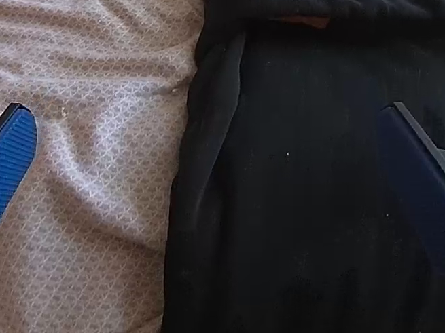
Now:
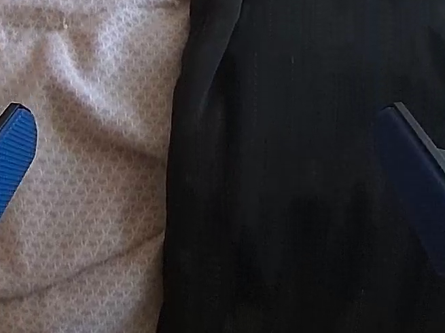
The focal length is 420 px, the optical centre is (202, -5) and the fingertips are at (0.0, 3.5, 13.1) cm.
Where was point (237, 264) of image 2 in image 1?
out of view
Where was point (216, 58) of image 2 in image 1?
[213, 154]
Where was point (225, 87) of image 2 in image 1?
[222, 188]
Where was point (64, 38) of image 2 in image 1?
[63, 127]
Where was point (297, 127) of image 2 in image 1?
[290, 220]
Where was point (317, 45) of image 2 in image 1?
[313, 136]
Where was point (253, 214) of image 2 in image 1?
[246, 305]
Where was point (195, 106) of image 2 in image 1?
[192, 204]
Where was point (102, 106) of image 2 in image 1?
[101, 201]
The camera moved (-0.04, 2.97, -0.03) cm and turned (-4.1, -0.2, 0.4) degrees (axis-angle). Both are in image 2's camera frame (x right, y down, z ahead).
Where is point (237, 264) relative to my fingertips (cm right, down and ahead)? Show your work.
In image 1: out of view, so can't triangulate
Depth by eye ≈ 13.2 cm
Right of the camera ≈ 1.3 cm
Down from the camera ≈ 10.0 cm
From the fingertips = (right, down, depth) - fingertips = (1.3, 10.0, 13.2) - (0.0, 3.5, 13.1) = (1.3, 6.5, 0.1) cm
Would closing now pinch that exact spot? no
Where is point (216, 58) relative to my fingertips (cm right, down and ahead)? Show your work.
In image 1: (213, 154)
Lens distortion: too large to triangulate
Depth by eye ≈ 17.5 cm
Right of the camera = (x - centre x) * depth / focal length = (216 - 202) * 17.5 / 420 = 0.6 cm
Down from the camera = (y - centre y) * depth / focal length = (58 - (-5)) * 17.5 / 420 = 2.6 cm
From the fingertips = (right, down, depth) - fingertips = (0.6, 2.6, 17.5) - (0.0, 3.5, 13.1) = (0.6, -0.9, 4.4) cm
Would closing now pinch that exact spot? no
